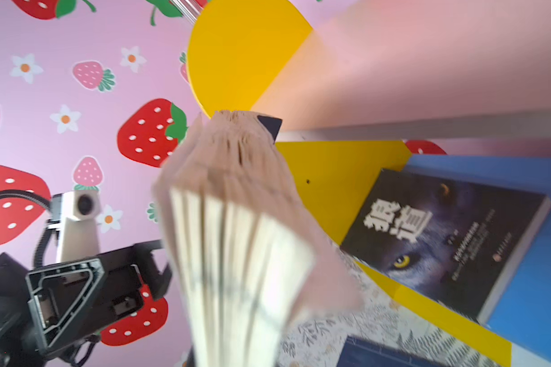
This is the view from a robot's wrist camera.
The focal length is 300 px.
**Question:** With an aperture of 20 centimeters, is the gripper too narrow for the book at pixel x=445, y=234?
**Answer:** No

**Question:** which way should the book at pixel x=445, y=234 move sideways to be horizontally centered in the image? one word please.
**Answer:** Left

